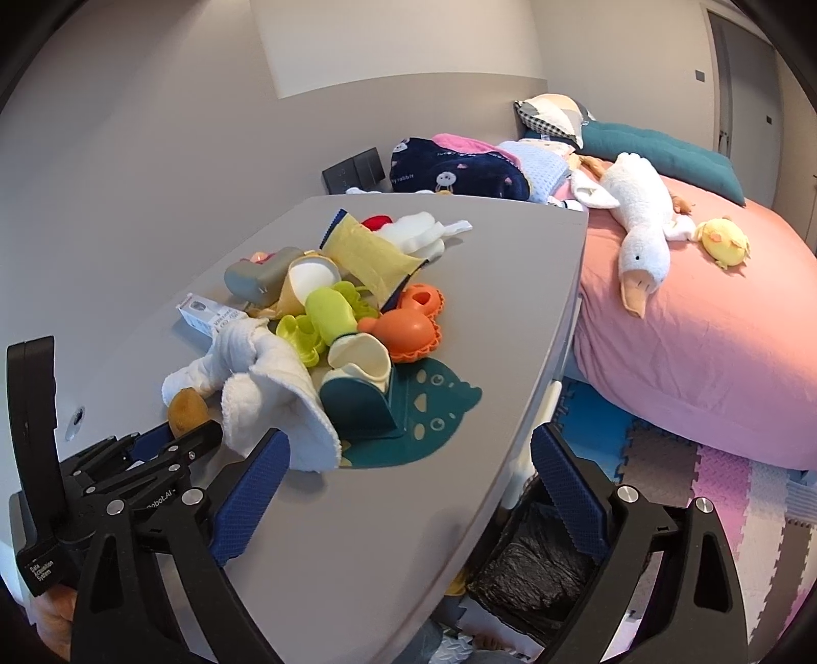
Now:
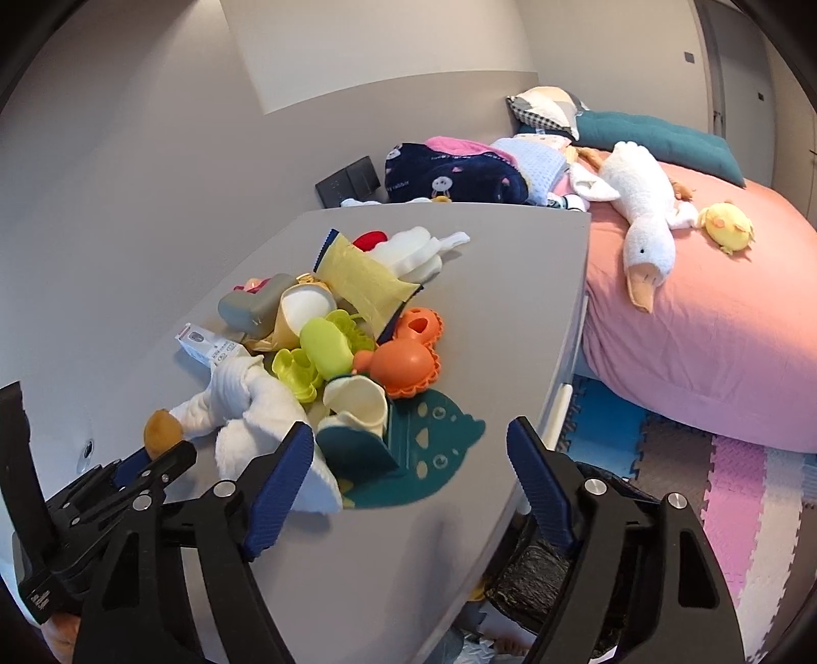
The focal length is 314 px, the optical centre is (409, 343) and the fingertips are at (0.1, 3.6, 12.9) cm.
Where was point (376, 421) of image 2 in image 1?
[380, 376]
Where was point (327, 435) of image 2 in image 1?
[332, 388]
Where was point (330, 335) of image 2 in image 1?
[336, 302]
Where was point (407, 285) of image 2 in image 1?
[413, 259]
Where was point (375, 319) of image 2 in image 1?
[380, 289]
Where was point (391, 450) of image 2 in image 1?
[391, 409]
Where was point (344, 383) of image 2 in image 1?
[350, 340]
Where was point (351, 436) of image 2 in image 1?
[356, 389]
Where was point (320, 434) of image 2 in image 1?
[325, 388]
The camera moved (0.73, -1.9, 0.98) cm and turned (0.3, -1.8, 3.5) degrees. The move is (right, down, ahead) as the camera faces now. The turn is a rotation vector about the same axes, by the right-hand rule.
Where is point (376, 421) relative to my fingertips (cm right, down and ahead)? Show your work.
Same point in image 1: (380, 376)
Lens distortion: small
Corrected for the turn = (380, 376) rotated by (-0.3, 1.8, -3.5) degrees = (392, 379)
Disparity in y = 379 − 421 = -42 px
Pixels from centre = 379 − 343 = 36 px
Depth = (focal length × move down − pixels from centre × move ahead) ÷ disparity = (314 × (-1.9) − 36 × 0.98) ÷ (-42) = (-596.6 − 35.28) ÷ (-42) = -631.88 ÷ (-42) = 15.0 cm
Right of the camera = (x − centre x) × depth ÷ focal length = (376 − 409) × 15.0 ÷ 314 = -1.6 cm
Down from the camera = (y − centre y) × depth ÷ focal length = (421 − 343) × 15.0 ÷ 314 = 3.7 cm
Offset = (right, down, depth) − fingertips = (-1.6, 3.7, 15.0) − (0.1, 3.6, 12.9) = (-1.7, 0.1, 2.1) cm
If I closed now, would that point be between the fingertips? no
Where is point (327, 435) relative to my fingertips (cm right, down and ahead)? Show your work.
Same point in image 1: (332, 388)
Lens distortion: too large to triangulate
Depth ≈ 14.3 cm
Right of the camera ≈ -3.9 cm
Down from the camera ≈ 4.5 cm
Offset = (right, down, depth) − fingertips = (-3.9, 4.5, 14.3) − (0.1, 3.6, 12.9) = (-4.0, 0.9, 1.4) cm
If I closed now, would that point be between the fingertips? maybe
